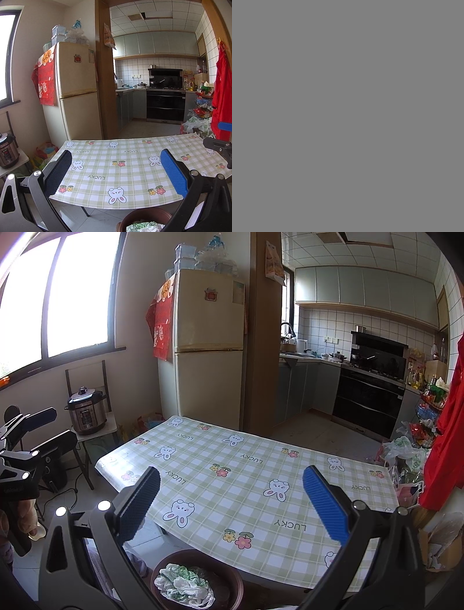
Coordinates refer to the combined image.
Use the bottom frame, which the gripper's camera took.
For this image, is the table near (x=246, y=479) less than 1000 mm away from the camera? Reply YES or NO. YES.
Is the spot at (x=235, y=523) set back farther from the camera than the spot at (x=98, y=438)? Reply YES or NO. NO.
What's the depth to the spot at (x=380, y=433)? No need to be exact. Tell me briefly. It's about 1639 mm away.
From the table near (x=246, y=479), how far is the spot at (x=367, y=424)? No need to be exact. Tell me briefly. 2031 mm or so.
Estimate the distance between the camera and the spot at (x=285, y=568). No need to be exact. Tell me briefly. About 296 mm.
please estimate depth for the spot at (x=257, y=334)
No need to be exact. Tell me briefly. The camera is 1110 mm from the spot at (x=257, y=334).
